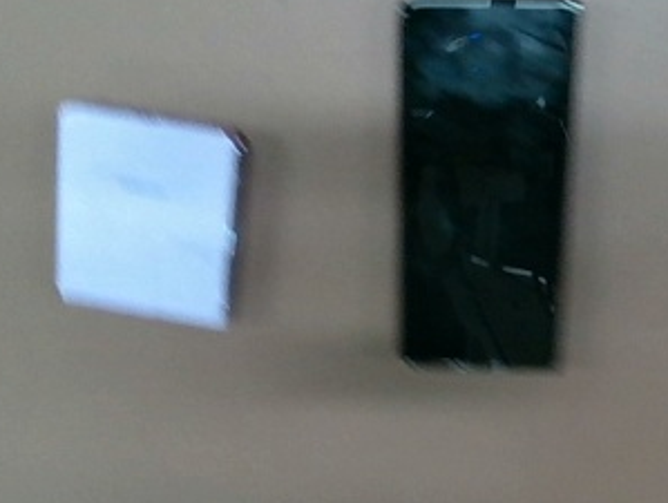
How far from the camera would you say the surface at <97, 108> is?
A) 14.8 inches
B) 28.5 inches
A) 14.8 inches
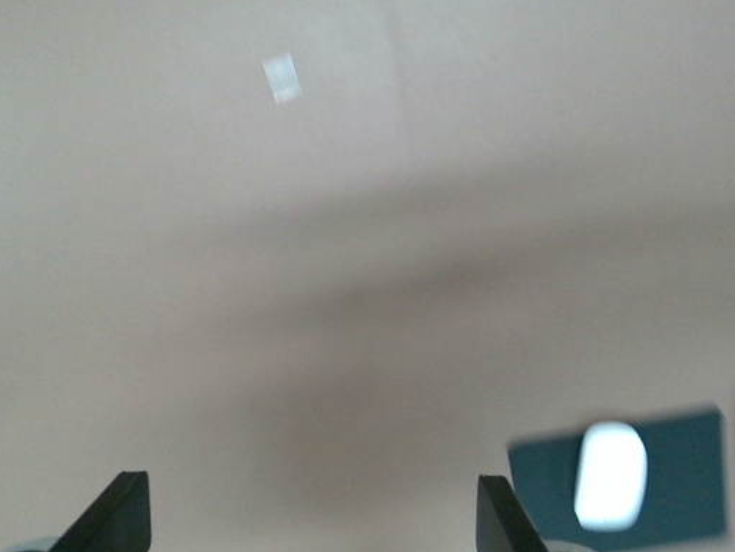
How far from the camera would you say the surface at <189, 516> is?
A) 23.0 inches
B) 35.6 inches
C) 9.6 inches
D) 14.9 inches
A) 23.0 inches
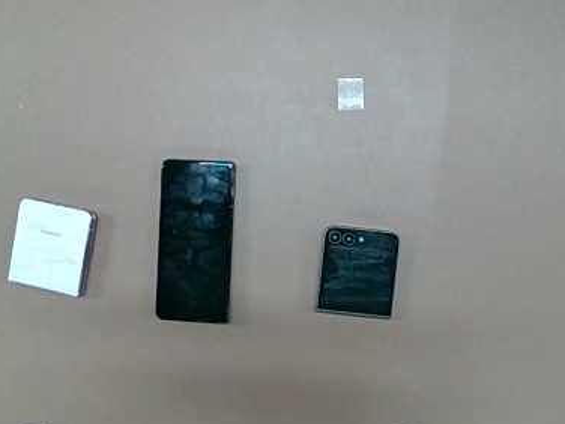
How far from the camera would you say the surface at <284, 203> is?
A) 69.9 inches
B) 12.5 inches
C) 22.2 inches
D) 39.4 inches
C) 22.2 inches
